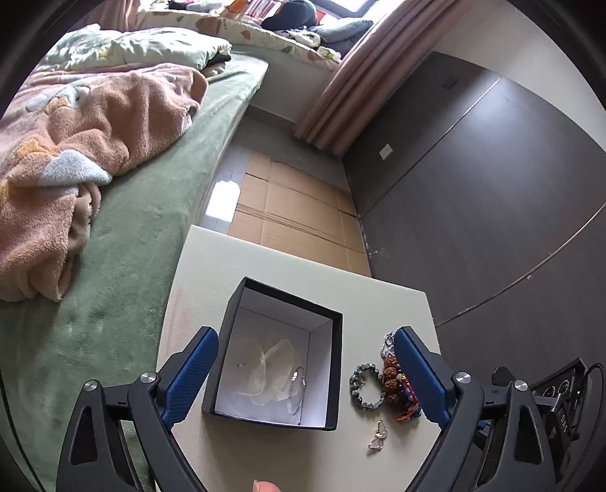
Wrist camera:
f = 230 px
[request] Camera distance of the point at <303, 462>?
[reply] Approximately 17.0 cm.
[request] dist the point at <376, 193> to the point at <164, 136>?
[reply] Approximately 113.2 cm.
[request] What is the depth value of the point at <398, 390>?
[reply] Approximately 24.3 cm.
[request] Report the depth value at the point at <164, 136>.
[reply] Approximately 26.9 cm.
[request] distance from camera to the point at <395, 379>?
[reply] Approximately 25.3 cm.
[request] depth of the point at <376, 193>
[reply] Approximately 120.3 cm.
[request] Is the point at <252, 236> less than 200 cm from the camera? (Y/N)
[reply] Y.
